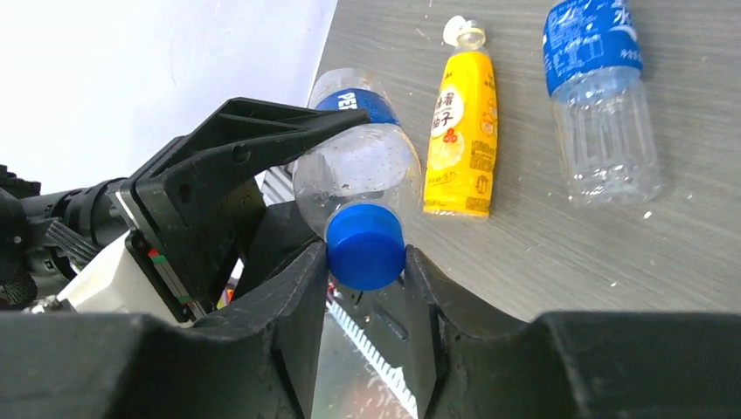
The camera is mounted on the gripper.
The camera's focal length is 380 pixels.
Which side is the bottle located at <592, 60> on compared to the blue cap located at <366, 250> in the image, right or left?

right

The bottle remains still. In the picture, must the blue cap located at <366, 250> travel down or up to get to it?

up

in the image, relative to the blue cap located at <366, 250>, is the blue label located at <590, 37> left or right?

right

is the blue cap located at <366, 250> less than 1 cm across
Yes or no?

no

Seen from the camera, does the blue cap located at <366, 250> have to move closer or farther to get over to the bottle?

farther

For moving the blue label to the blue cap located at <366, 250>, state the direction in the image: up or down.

down

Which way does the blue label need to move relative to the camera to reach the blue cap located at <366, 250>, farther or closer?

closer

